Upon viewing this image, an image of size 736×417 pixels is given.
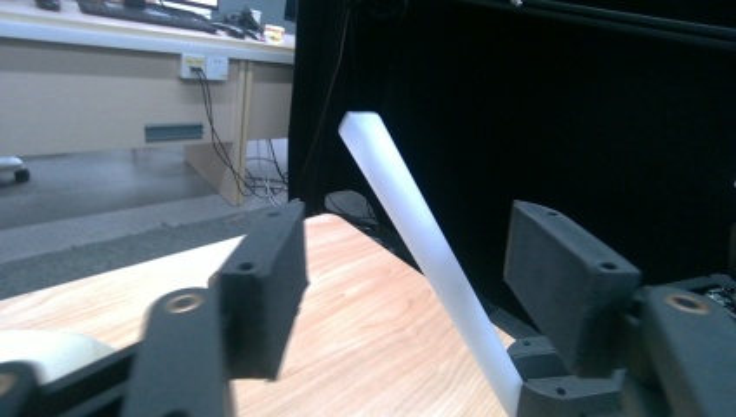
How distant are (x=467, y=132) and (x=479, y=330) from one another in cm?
117.1

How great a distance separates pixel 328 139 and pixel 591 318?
149.0 centimetres

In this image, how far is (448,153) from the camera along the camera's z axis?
128.6 cm

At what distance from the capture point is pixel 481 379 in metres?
0.427

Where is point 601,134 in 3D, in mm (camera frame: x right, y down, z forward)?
(593, -189, 953)

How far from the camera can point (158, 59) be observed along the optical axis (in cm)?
128.3

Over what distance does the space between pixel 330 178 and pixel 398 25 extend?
65.4 centimetres

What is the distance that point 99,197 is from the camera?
1577 mm

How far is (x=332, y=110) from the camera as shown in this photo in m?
1.456

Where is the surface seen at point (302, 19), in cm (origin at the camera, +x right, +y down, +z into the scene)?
(-22.8, -65.6, 130.5)

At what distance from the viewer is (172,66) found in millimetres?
1321

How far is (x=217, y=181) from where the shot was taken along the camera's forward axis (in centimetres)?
183.2

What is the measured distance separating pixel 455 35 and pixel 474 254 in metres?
0.716

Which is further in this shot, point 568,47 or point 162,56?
point 162,56

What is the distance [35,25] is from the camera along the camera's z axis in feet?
3.379

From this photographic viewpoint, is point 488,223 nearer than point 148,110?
Yes

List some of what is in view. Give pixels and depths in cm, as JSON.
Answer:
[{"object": "rod", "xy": [417, 242], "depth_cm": 10.2}]

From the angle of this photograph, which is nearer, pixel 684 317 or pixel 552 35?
pixel 684 317
